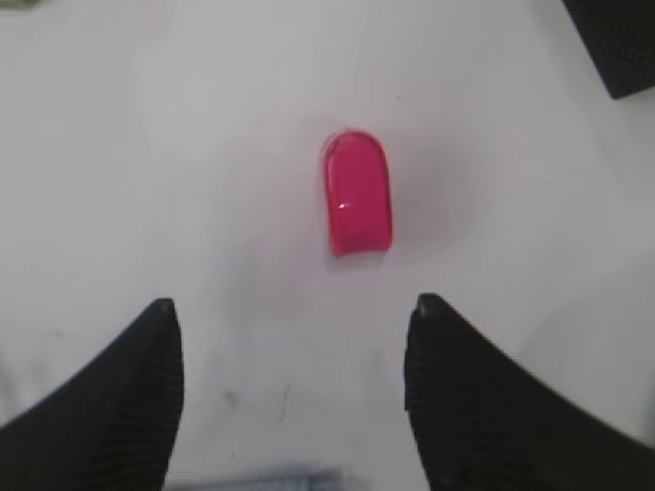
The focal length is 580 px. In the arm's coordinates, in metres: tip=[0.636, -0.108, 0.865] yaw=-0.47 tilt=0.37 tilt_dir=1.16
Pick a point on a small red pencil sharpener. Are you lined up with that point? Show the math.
Small red pencil sharpener: pixel (357, 178)
Where the gripper would land: (291, 252)
Error right in the picture ≈ 0.019 m
Error up in the picture ≈ 0.027 m
Picture right, in the arm's axes = (cos(yaw), sin(yaw)) = (cos(-0.47), sin(-0.47)) = (0.892, -0.453)
Picture up, in the arm's axes = (-sin(yaw), cos(yaw)) = (0.453, 0.892)
Move = error right · picture right + error up · picture up = 0.019 · (0.892, -0.453) + 0.027 · (0.453, 0.892) = (0.029, 0.015) m
Goal = tip + move = (0.636, -0.108) + (0.029, 0.015) = (0.665, -0.093) m
Distance to move = √(0.029² + 0.015²) = 0.033 m
Lined up (within 0.02 m)? 0.033 ≥ 0.02, so no
